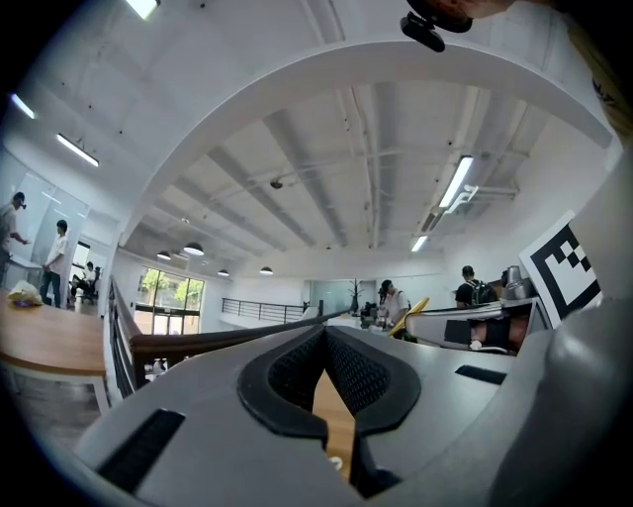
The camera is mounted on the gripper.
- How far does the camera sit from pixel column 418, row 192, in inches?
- I'd estimate 109.3 inches.
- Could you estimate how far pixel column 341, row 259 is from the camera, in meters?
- Roughly 5.627 meters from the viewpoint.
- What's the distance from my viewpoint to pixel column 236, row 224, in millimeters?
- That's 4226 millimeters.
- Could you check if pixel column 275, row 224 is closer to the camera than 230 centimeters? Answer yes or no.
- No
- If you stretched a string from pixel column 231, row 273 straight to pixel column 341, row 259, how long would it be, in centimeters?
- Best guess: 492.5 centimeters.
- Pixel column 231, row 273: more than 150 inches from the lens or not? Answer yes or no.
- Yes
